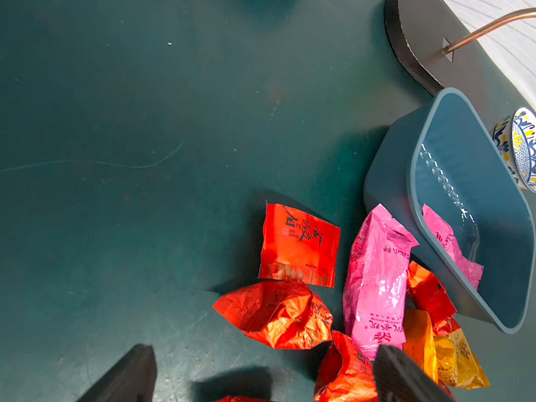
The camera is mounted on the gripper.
As pictured, are the gripper fingers to the right or the left of the pink bag at (375, 288)?
left
Compared to the orange tea bag at (279, 314), is the pink bag at (375, 288) more to the left or to the right in this photo?
right
As the frame is displayed, does the pink bag at (375, 288) sit down or up from the red tea bag at (345, 385)?
up
Would the fingertips stop short of the pink bag at (375, 288) with the gripper advancing 8 centimeters? (yes/no)
yes
